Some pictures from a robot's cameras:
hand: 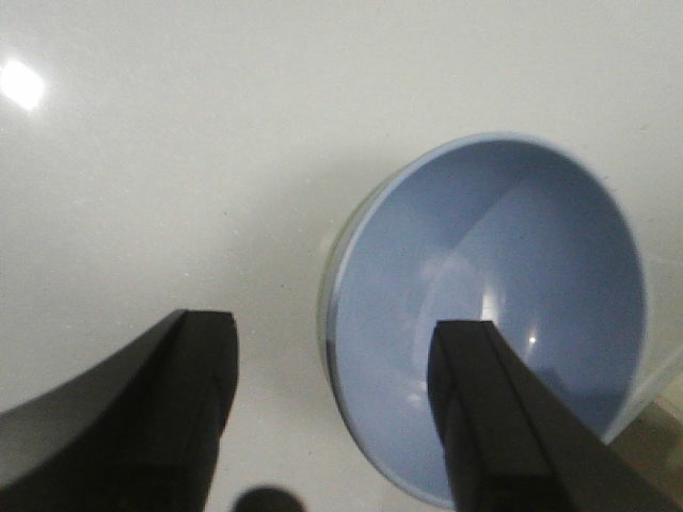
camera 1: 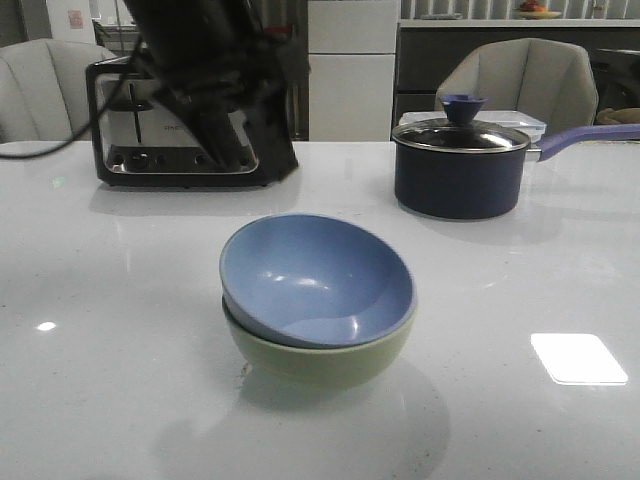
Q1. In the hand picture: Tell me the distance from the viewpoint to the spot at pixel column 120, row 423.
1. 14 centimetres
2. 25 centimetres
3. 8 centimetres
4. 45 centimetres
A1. 3

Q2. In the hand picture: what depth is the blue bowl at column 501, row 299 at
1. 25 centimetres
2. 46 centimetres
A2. 1

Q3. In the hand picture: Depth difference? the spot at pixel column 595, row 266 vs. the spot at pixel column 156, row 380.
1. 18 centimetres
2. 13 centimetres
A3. 2

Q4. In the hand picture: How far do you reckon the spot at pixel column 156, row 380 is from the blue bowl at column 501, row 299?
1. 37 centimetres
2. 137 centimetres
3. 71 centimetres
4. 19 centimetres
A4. 4

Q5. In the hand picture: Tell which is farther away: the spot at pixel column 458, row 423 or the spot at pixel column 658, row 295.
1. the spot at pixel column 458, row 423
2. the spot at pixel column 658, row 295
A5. 2

